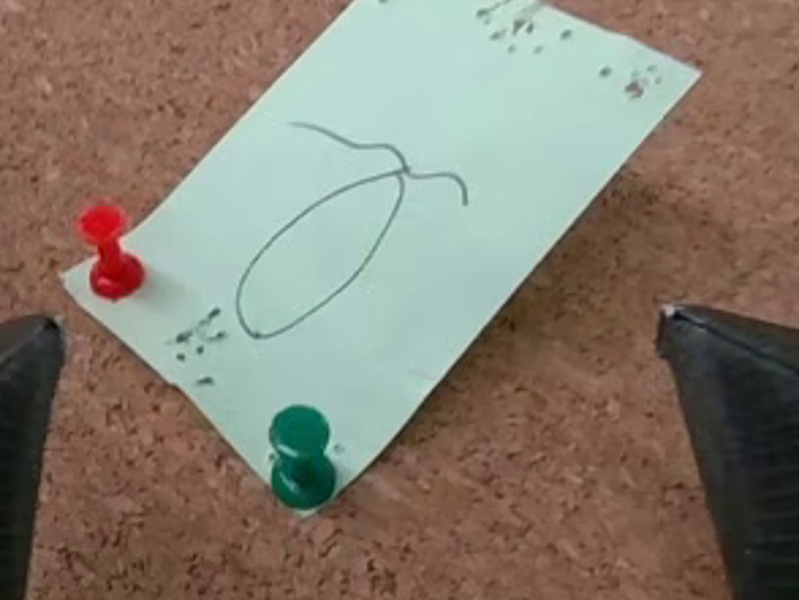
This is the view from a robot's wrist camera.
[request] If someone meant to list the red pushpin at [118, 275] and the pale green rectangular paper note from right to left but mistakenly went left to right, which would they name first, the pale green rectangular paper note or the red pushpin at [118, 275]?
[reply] the red pushpin
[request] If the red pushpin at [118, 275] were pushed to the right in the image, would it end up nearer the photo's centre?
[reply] yes
